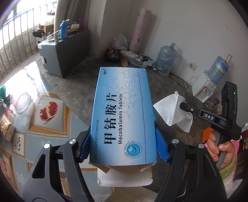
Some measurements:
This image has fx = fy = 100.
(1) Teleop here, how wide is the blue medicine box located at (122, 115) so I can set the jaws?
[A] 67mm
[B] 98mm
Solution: [A] 67mm
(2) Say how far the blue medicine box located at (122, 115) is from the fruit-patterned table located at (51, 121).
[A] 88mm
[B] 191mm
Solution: [B] 191mm
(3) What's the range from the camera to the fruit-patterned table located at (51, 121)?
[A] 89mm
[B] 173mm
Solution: [B] 173mm
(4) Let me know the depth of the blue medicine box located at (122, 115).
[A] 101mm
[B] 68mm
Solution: [A] 101mm
